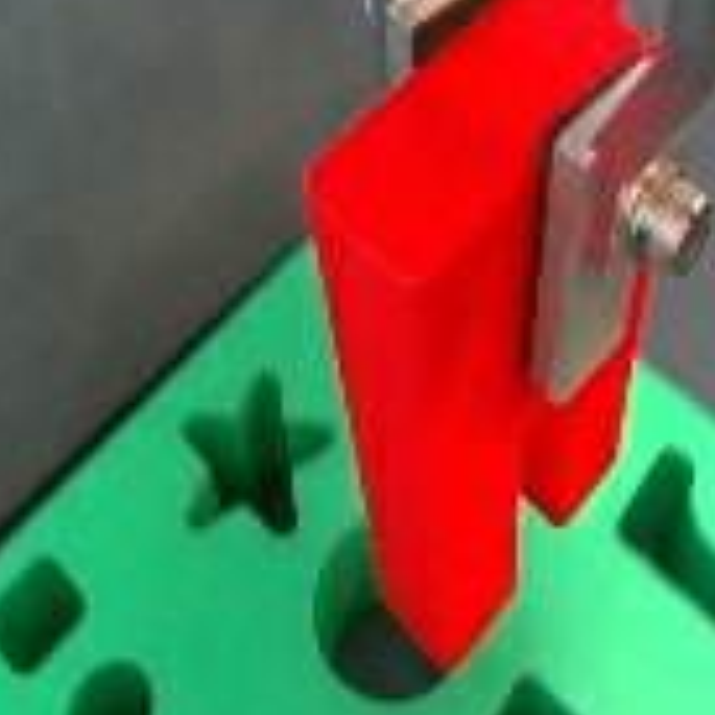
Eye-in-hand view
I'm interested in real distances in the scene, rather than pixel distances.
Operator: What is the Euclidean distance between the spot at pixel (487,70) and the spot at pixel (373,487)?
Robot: around 6.2 cm
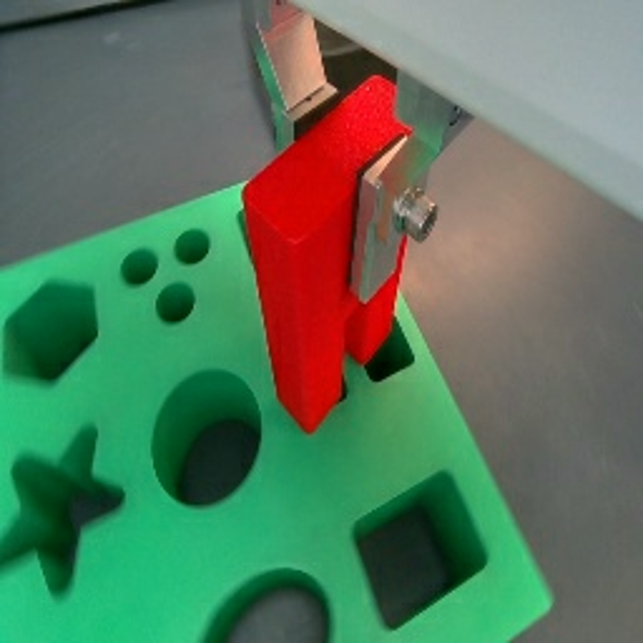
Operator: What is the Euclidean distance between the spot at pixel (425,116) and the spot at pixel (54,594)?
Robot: around 19.3 cm
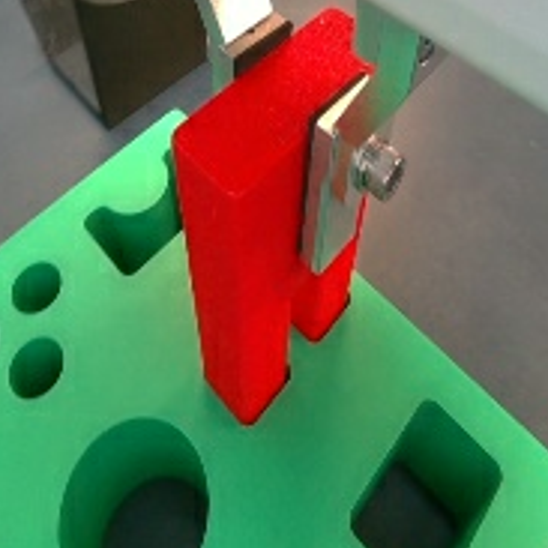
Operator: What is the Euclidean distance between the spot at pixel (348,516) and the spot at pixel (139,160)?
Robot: around 16.5 cm
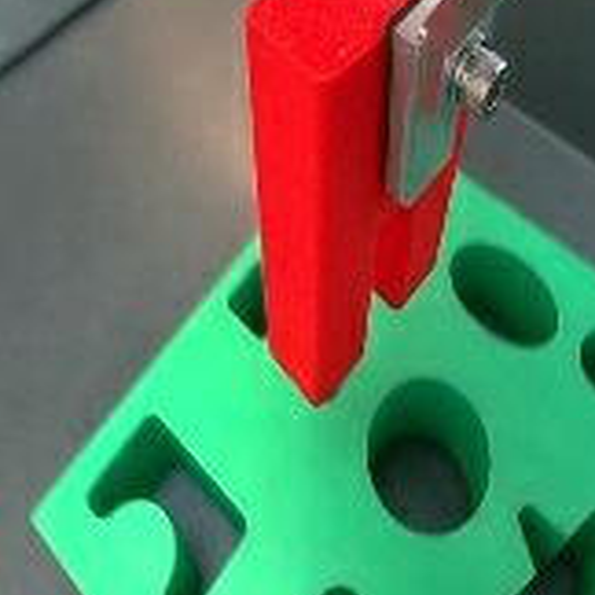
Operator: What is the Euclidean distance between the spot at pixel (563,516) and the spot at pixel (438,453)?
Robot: around 7.3 cm
